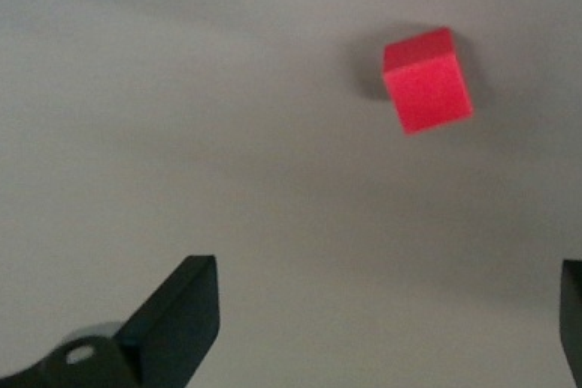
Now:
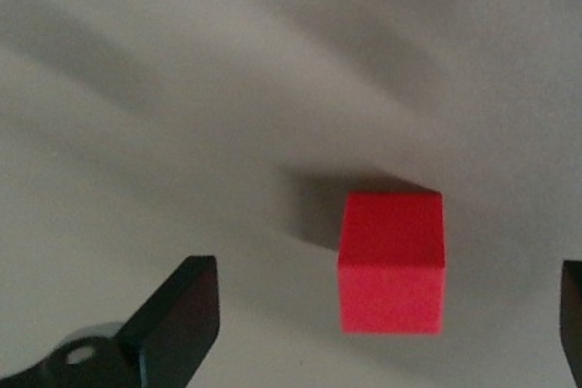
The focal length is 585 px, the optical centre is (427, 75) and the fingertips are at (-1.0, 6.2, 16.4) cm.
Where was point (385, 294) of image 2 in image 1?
[421, 83]
